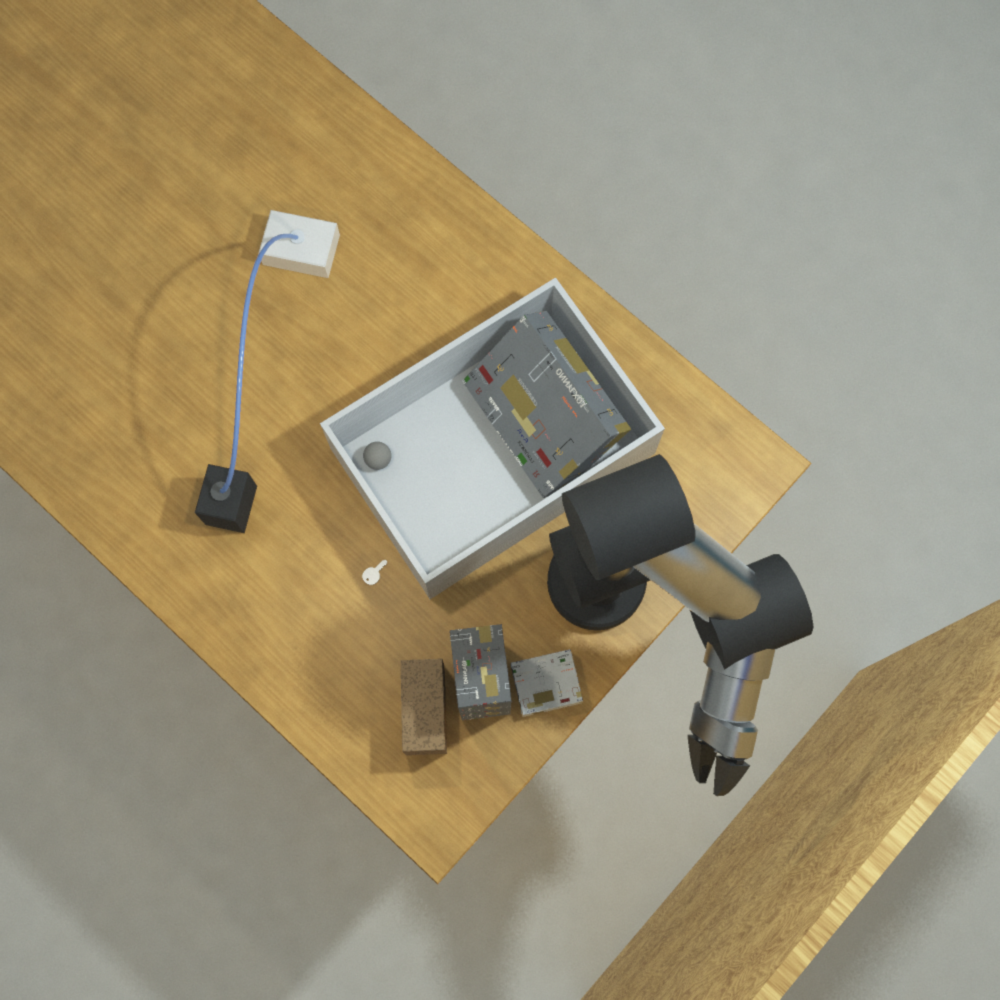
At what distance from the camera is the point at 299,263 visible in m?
2.005

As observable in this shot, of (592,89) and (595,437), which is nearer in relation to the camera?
(595,437)

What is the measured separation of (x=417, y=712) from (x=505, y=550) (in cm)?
26.9

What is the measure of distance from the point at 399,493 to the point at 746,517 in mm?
488

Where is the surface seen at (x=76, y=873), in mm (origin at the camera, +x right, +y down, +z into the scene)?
(-773, 681, 2536)

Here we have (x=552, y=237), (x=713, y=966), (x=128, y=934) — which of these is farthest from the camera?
(x=552, y=237)

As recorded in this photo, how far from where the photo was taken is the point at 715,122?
9.547ft

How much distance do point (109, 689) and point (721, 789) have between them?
1.400 m

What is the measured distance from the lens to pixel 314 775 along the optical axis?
2.579 metres

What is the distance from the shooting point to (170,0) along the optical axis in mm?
2153

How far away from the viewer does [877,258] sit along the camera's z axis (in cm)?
283.4

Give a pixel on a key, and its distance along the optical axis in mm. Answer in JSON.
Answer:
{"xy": [373, 573], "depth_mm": 1926}

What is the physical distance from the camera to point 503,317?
6.231 feet

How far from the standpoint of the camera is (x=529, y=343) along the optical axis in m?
1.873

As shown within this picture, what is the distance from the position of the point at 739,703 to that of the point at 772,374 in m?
1.284

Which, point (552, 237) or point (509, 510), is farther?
point (552, 237)

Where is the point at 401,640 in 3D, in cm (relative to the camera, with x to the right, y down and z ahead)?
(-13.5, 19.3, 190.7)

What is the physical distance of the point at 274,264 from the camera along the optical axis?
2030mm
